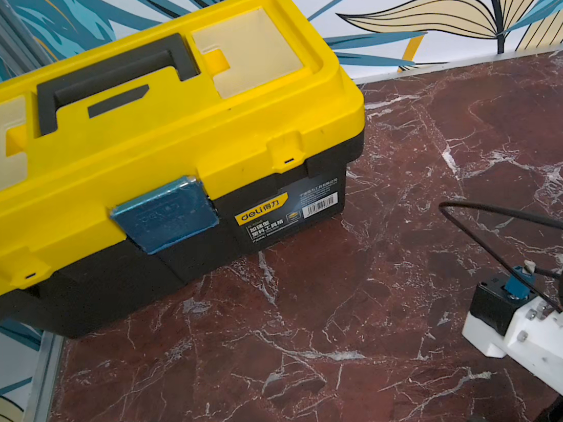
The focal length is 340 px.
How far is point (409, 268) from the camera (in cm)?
37.5
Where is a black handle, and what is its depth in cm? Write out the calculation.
Position in the image: (120, 73)
Edge pixels: (38, 111), (189, 51)
Apparent size = sqrt((189 - 38)^2 + (111 - 51)^2) = 162 px
Actual size: about 12.7 cm
Distance from the camera = focal length * actual size / apparent size = 340 * 12.7 / 162 = 26.7 cm
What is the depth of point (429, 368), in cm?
32.6
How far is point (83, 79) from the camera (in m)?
0.286
